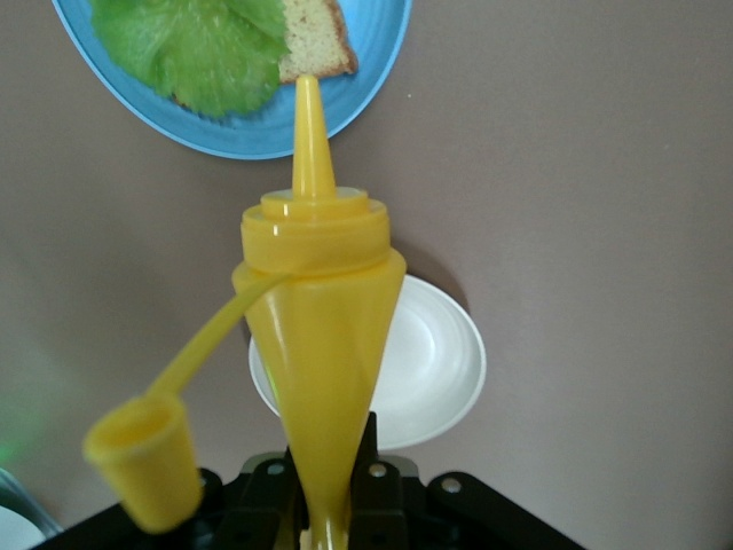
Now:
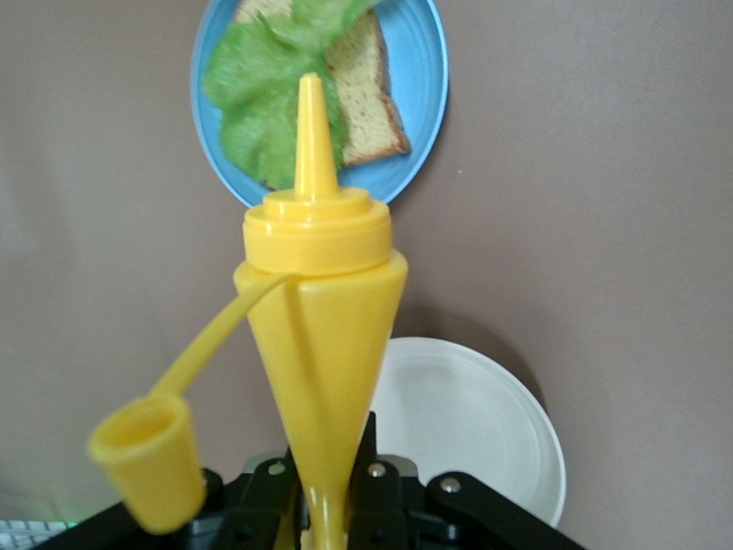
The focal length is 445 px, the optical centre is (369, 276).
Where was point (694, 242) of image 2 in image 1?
[610, 178]
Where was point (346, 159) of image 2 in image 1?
[282, 77]
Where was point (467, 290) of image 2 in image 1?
[408, 218]
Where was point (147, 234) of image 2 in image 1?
out of view
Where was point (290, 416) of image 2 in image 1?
moved
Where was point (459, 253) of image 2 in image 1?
[402, 182]
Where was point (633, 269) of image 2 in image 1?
[558, 201]
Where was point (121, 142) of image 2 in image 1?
out of view
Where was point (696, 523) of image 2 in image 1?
[565, 384]
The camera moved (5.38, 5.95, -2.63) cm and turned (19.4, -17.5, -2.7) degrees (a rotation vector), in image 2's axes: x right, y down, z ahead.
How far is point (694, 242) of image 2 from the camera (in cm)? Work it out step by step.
In image 1: (610, 178)
Lens distortion: small
Without the rotation = (610, 178) rotated by (-19.4, 17.5, 2.7) degrees = (825, 344)
Disparity in x = 825 - 694 = 131 px
Pixels from centre = 825 - 369 = 456 px
Depth = (focal length · move right - pixels from centre · move ahead) / disparity = (445 · 5.38 - 456 · (-2.63)) / 131 = (2394.1 - (-1199.28)) / 131 = 3593.38 / 131 = 27.4 cm
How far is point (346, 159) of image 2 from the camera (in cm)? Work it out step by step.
In image 1: (282, 77)
Lens distortion: small
Without the rotation = (282, 77) rotated by (-19.4, 17.5, 2.7) degrees = (427, 241)
Disparity in y = 241 - 159 = 82 px
Pixels from centre = 241 - 276 = -35 px
Depth = (focal length · move down - pixels from centre · move ahead) / disparity = (445 · 5.95 - (-35) · (-2.63)) / 82 = (2647.75 - 92.05) / 82 = 2555.7 / 82 = 31.2 cm
